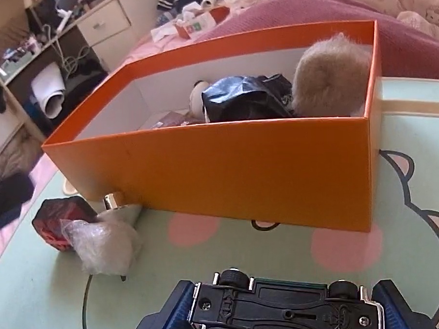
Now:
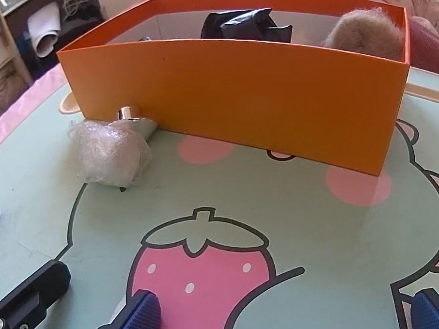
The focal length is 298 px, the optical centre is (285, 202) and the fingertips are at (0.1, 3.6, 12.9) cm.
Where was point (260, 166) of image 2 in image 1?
[246, 242]
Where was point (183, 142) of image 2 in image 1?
[172, 221]
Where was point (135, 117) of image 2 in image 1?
[119, 205]
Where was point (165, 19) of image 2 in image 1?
[143, 82]
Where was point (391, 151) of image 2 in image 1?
[383, 196]
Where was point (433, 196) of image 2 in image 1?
[432, 243]
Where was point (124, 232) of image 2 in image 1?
[129, 322]
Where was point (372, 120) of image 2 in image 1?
[346, 179]
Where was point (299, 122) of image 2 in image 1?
[273, 196]
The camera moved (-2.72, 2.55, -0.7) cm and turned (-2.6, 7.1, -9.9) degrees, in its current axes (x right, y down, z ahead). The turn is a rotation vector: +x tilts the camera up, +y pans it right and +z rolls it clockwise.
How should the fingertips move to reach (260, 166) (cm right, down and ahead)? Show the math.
Same point in image 1: (246, 242)
Lens distortion: small
Without the rotation = (246, 242) rotated by (2.6, -7.1, 9.9) degrees = (203, 219)
Shift in x = 203 - 260 = -57 px
Pixels from centre = 203 - 285 = -82 px
Depth = (focal length × move right - pixels from centre × move ahead) / shift = (298 × (-2.72) - (-82) × (-0.7)) / (-57) = (-810.56 - 57.4) / (-57) = -867.96 / (-57) = 15.2 cm
Right of the camera = (x - centre x) × depth / focal length = (260 - 285) × 15.2 / 298 = -1.3 cm
Down from the camera = (y - centre y) × depth / focal length = (166 - 202) × 15.2 / 298 = -1.8 cm
From the fingertips = (right, down, depth) - fingertips = (-1.3, -1.8, 15.2) - (0.1, 3.6, 12.9) = (-1.4, -5.4, 2.3) cm
Would closing now pinch that exact spot? no
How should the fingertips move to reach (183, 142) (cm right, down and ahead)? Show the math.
Same point in image 1: (172, 221)
Lens distortion: small
Without the rotation = (172, 221) rotated by (2.6, -7.1, 9.9) degrees = (127, 184)
Shift in x = 127 - 183 = -56 px
Pixels from centre = 127 - 285 = -158 px
Depth = (focal length × move right - pixels from centre × move ahead) / shift = (298 × (-2.72) - (-158) × (-0.7)) / (-56) = (-810.56 - 110.6) / (-56) = -921.16 / (-56) = 16.4 cm
Right of the camera ≈ -6.0 cm
Down from the camera ≈ -3.5 cm
From the fingertips = (right, down, depth) - fingertips = (-6.0, -3.5, 16.4) - (0.1, 3.6, 12.9) = (-6.1, -7.1, 3.5) cm
Would closing now pinch that exact spot? no
